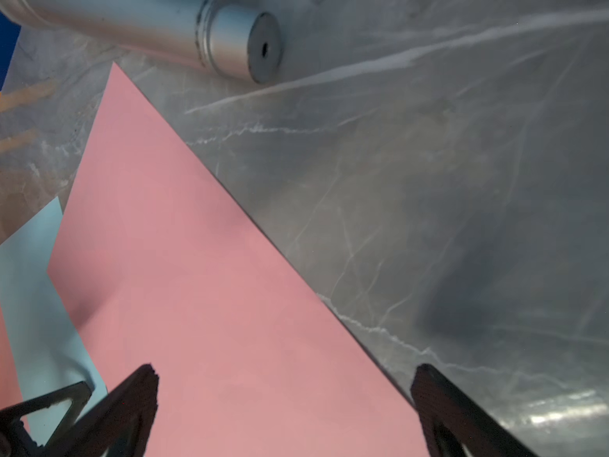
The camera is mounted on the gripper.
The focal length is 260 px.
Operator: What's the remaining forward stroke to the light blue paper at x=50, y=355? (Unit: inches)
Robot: For the fingertips to be even with the light blue paper at x=50, y=355, the arm must advance 5.3 in.
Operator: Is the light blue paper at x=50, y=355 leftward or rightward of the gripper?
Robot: From the hand's current position, the light blue paper at x=50, y=355 is to the left.
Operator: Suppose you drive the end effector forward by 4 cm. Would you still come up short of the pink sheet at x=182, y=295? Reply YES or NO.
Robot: YES.
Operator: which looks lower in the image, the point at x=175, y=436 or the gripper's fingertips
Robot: The point at x=175, y=436 is lower in the image.
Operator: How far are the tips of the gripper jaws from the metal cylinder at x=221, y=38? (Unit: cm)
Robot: Measured at the fingertips, my distance to the metal cylinder at x=221, y=38 is 12.9 cm.
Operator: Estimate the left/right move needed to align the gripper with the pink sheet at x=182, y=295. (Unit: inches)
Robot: Lining my fingers up with the pink sheet at x=182, y=295 takes a sideways move of 2.8 in to the left.
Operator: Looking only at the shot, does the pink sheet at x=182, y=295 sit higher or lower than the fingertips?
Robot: The pink sheet at x=182, y=295 is higher in the shot.
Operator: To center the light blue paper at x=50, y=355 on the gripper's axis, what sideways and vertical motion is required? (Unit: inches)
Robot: Aligning the claw with the light blue paper at x=50, y=355 in the tool frame takes 10.2 in to the left and 6.1 in down.
